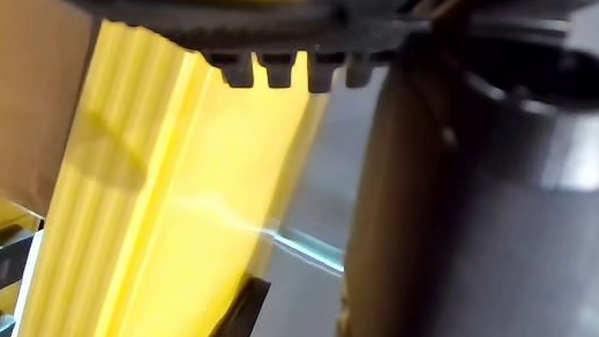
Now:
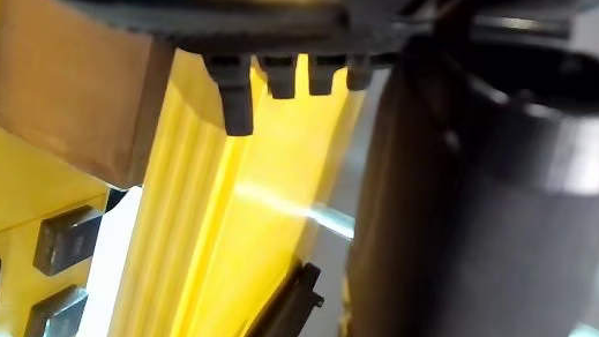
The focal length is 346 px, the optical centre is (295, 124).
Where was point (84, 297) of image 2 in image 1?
[11, 324]
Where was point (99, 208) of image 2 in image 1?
[30, 227]
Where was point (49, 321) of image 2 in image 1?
out of view
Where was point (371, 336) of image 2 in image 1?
on the gripper
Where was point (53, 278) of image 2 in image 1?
out of view
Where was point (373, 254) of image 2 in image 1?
on the gripper
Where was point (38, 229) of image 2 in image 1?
out of view
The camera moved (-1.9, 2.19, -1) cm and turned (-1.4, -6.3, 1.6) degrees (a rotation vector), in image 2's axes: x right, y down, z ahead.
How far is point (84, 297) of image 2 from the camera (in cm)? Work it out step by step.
Match in image 1: (11, 324)
Lens distortion: small
With the camera's turn undone = (11, 324) rotated by (1.4, 6.3, -1.6) degrees = (78, 305)
Parallax in y = 305 − 297 = 8 px, too small to triangulate
Estimated depth ≈ 89.6 cm
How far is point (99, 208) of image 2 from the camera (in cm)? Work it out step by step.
Match in image 1: (30, 227)
Lens distortion: small
With the camera's turn undone = (30, 227) rotated by (1.4, 6.3, -1.6) degrees = (90, 217)
Parallax in x = 90 − 99 = -9 px, too small to triangulate
Estimated depth ≈ 86.7 cm
